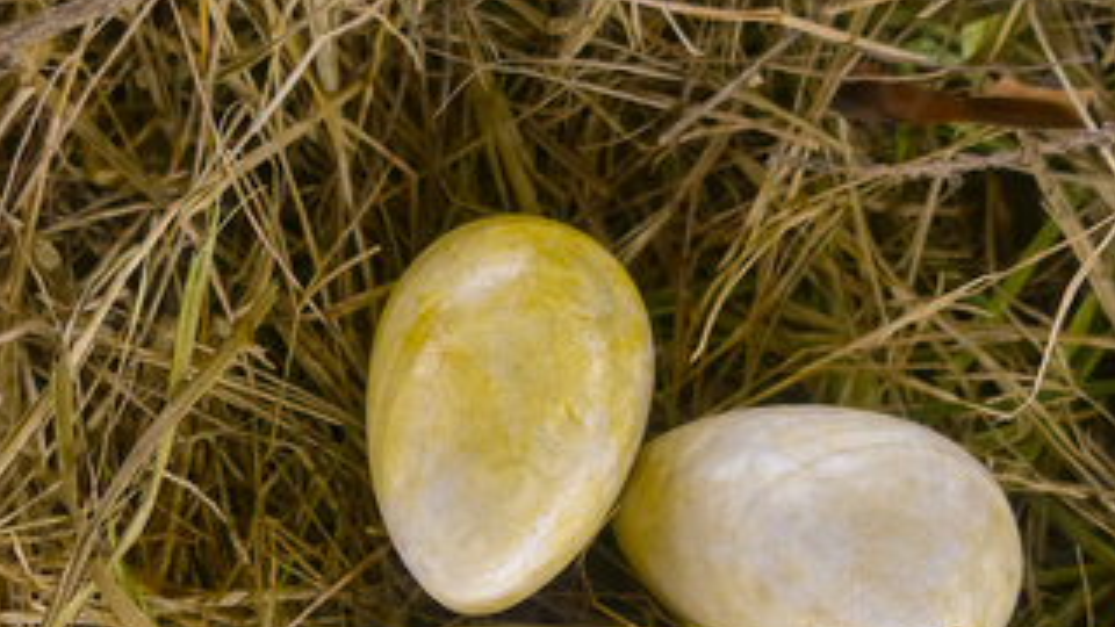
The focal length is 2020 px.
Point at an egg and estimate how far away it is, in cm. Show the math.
Position in the image: (827, 545)
Opposite edges: (625, 492), (1015, 593)
Apparent span = √((1015 - 625)² + (593 - 492)²) = 403 px
Actual span ≈ 5.9 cm
Distance = focal length × actual span / apparent span = 2020 × 5.9 / 403 = 29.6 cm
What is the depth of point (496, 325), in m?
0.292
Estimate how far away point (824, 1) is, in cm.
32.3
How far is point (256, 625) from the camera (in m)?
0.323
